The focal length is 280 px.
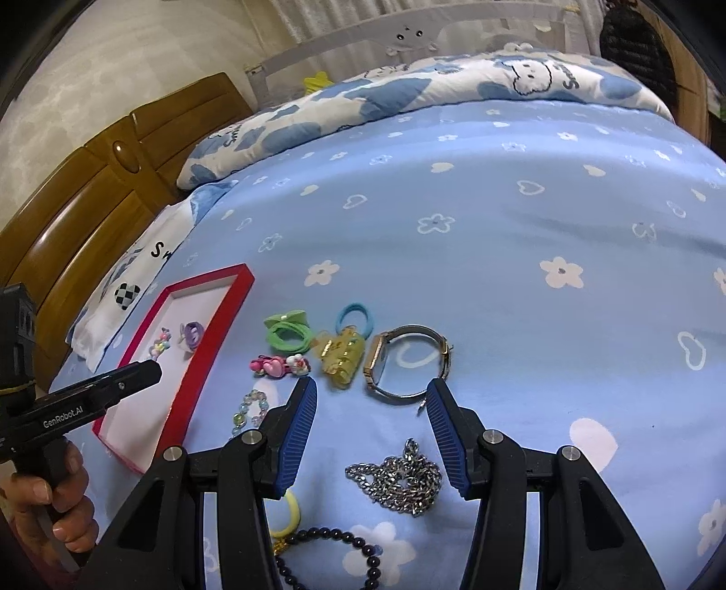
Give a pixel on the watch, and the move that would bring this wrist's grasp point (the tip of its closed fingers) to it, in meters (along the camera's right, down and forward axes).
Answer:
[408, 363], offset (0.028, 0.002, 0.071)

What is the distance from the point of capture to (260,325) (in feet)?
0.934

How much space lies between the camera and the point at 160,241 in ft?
1.927

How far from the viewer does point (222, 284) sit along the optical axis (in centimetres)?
36.8

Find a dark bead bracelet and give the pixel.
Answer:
(326, 553)

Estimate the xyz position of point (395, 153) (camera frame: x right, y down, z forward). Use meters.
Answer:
(0.052, -0.300, 0.472)

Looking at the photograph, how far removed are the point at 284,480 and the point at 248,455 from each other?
1.2cm

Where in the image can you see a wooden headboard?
(90, 199)

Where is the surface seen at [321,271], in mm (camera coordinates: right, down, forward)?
(-52, -44, 307)

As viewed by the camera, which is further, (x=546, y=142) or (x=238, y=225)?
(x=238, y=225)

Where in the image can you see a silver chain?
[399,476]

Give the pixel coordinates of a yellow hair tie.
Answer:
[293,511]

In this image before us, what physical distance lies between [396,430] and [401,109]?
857mm

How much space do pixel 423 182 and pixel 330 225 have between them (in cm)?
14.7

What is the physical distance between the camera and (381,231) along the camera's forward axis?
0.318 m

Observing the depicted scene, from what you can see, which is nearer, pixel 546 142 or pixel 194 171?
pixel 546 142

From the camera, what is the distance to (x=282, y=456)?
0.071 m

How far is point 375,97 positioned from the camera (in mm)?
678

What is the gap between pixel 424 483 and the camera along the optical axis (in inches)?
5.47

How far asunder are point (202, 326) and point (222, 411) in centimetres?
14.6

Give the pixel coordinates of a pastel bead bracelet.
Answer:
(245, 406)

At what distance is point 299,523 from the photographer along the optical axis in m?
0.138

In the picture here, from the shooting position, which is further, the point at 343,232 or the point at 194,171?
the point at 194,171
